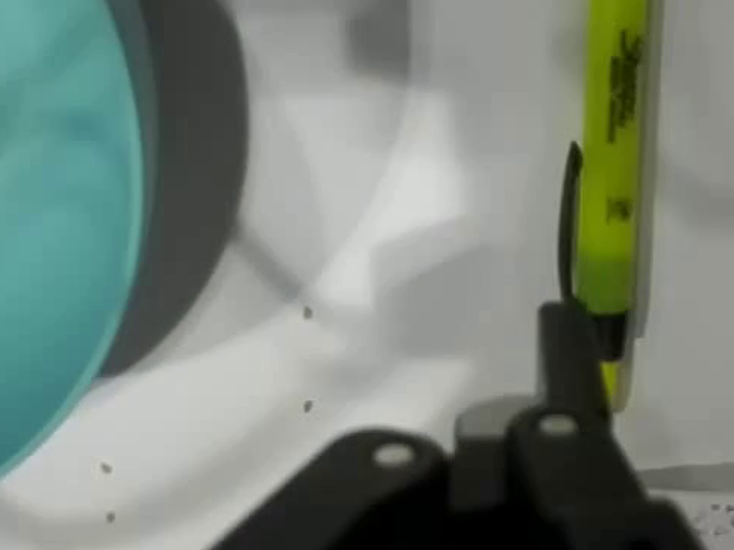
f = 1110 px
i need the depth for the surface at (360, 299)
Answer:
26.7 cm.
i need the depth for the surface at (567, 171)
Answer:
24.7 cm.
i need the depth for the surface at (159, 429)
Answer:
28.7 cm.
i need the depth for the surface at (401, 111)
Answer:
24.6 cm.
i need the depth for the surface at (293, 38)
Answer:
24.1 cm.
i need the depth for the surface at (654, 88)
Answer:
24.1 cm.
